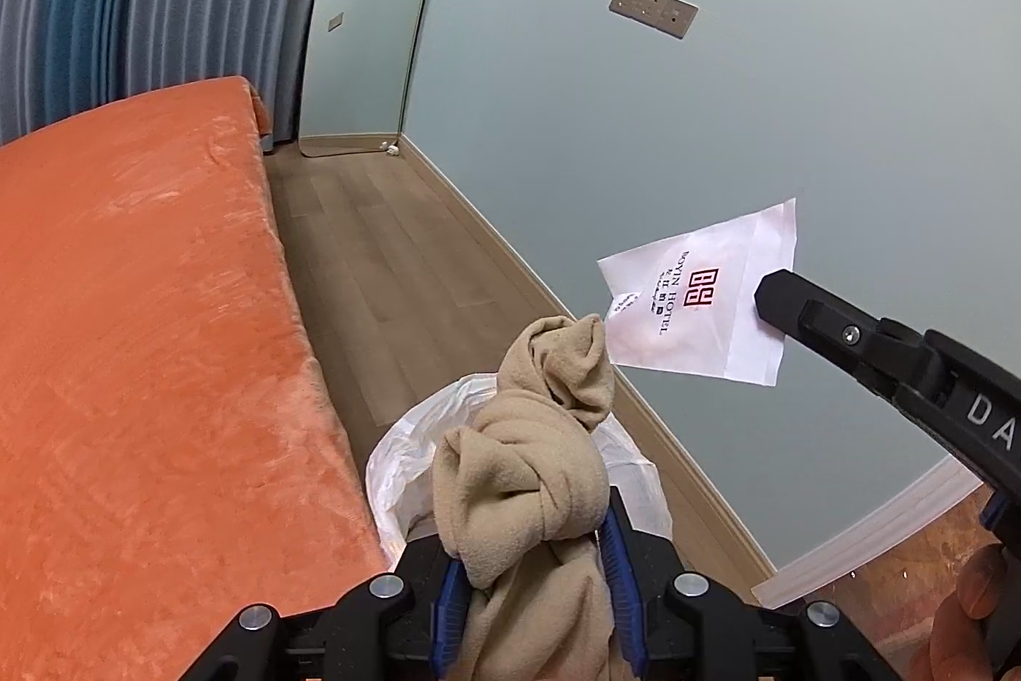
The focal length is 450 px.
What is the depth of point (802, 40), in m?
0.551
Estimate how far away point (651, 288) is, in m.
0.175
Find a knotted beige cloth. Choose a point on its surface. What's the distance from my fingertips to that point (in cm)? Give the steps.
Where the fingertips would meet: at (536, 501), depth ≈ 13.1 cm
Knotted beige cloth: at (521, 481), depth ≈ 10.0 cm
Ahead = object depth − fingertip depth = 10.0 − 13.1 = -3.1 cm
Right of the fingertips ≈ -0.3 cm
Down from the fingertips ≈ -1.3 cm
Total distance = √(ahead² + right² + down²) = √((-3.1)² + (-0.3)² + (-1.3)²) = 3.4 cm
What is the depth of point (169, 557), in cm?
23.7
